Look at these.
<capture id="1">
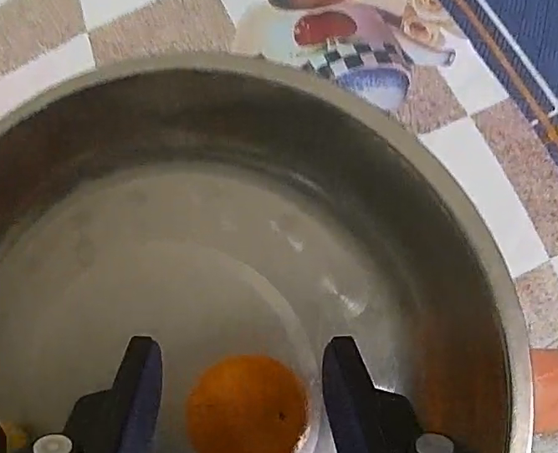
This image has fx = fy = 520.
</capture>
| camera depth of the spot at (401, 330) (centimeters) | 16 |
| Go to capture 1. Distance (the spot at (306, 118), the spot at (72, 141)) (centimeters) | 9 |
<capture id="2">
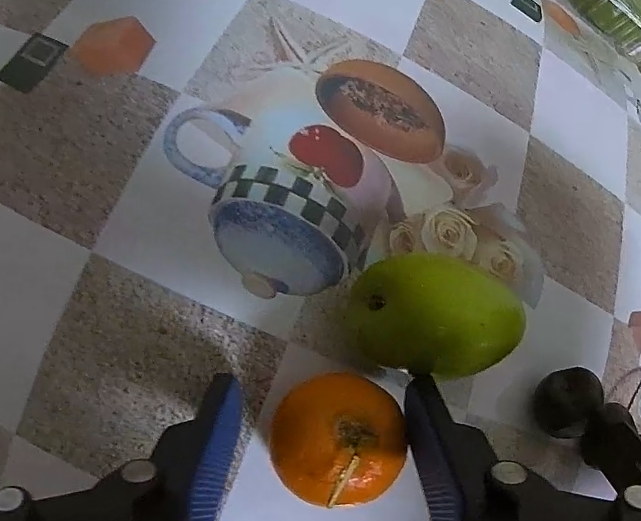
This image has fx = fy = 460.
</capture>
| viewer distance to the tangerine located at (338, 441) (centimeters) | 10 |
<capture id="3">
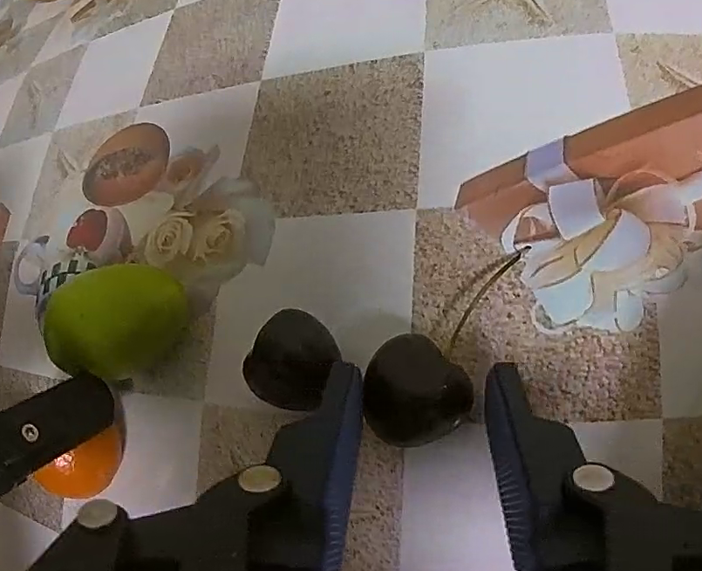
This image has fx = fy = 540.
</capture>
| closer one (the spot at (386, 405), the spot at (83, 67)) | spot at (386, 405) |
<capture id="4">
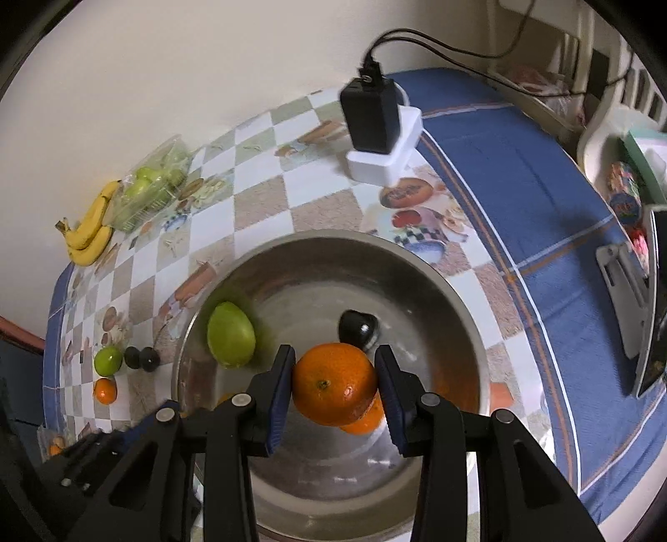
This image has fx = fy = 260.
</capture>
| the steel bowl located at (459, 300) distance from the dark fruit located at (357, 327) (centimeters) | 7 |
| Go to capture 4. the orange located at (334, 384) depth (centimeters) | 10 |
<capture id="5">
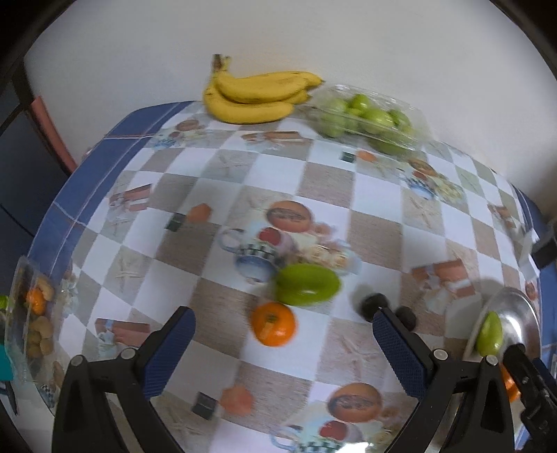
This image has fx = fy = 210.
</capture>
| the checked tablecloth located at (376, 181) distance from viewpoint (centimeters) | 25 |
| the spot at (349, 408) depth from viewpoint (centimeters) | 14 |
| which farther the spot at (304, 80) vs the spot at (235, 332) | spot at (304, 80) |
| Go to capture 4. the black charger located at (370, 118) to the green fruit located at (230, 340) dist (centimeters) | 21 |
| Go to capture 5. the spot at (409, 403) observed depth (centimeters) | 14 |
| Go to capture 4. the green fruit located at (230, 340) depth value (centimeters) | 18 |
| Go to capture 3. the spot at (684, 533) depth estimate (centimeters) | 6 |
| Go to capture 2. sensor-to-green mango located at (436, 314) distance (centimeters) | 11 |
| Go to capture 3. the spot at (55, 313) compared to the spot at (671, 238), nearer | spot at (671, 238) |
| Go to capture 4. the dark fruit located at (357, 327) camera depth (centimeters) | 17 |
